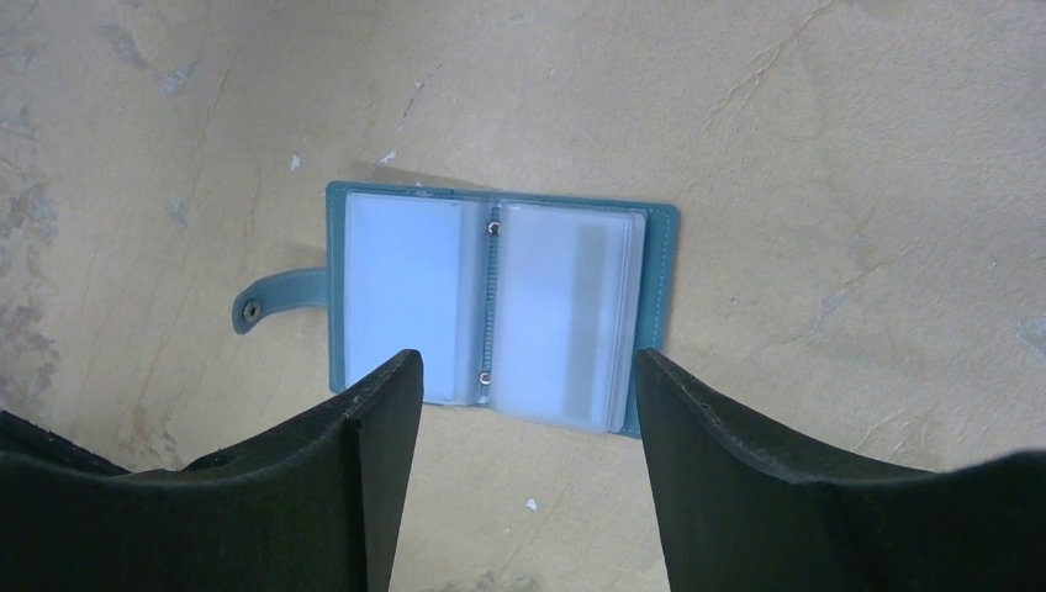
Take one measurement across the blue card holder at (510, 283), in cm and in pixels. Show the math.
Physical size ≈ 18.3 cm
Edges: (281, 273), (666, 322)
Size in pixels = √((666 - 281)² + (322 - 273)²) = 388 px
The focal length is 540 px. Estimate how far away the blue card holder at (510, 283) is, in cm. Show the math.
Depth = focal length × physical size / size in pixels = 540 × 18.3 / 388 = 25.5 cm
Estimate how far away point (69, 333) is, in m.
0.34
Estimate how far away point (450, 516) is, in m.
0.28
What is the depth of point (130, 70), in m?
0.29
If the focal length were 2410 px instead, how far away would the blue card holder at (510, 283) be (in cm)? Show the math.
Depth = focal length × physical size / size in pixels = 2410 × 18.3 / 388 = 113.7 cm
